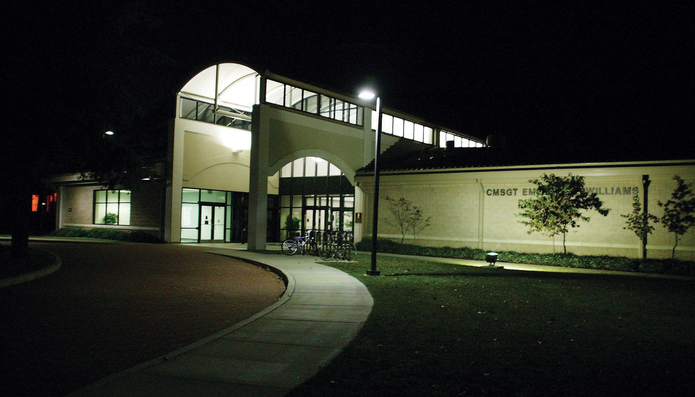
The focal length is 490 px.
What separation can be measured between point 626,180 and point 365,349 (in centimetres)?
1494

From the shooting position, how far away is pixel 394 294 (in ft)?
32.5

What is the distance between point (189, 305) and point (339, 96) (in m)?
18.7

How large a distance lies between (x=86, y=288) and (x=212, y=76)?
17.0m

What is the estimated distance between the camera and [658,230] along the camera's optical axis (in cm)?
1641

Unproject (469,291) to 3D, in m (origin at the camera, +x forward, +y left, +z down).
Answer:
(10.38, -2.58, 1.96)

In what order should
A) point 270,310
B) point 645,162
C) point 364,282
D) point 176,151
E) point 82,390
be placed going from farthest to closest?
point 176,151 → point 645,162 → point 364,282 → point 270,310 → point 82,390

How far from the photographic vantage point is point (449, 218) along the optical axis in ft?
68.7

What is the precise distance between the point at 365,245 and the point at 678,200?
12.1m

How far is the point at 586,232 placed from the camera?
1770cm

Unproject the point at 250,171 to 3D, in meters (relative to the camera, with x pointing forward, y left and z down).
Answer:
(22.12, 4.35, -1.23)

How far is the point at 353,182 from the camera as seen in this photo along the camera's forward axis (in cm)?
2545

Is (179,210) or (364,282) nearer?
(364,282)

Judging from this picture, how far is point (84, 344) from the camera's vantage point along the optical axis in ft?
20.3

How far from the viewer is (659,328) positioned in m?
6.96

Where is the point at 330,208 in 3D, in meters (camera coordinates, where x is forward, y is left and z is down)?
(27.89, 0.97, 0.59)

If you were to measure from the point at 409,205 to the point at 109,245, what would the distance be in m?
14.6

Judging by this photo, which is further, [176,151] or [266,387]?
[176,151]

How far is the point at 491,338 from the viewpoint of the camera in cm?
636

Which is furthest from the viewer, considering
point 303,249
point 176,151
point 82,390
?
point 176,151

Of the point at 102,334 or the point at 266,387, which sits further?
the point at 102,334

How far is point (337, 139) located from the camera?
25.8 meters

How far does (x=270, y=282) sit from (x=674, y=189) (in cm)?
1340
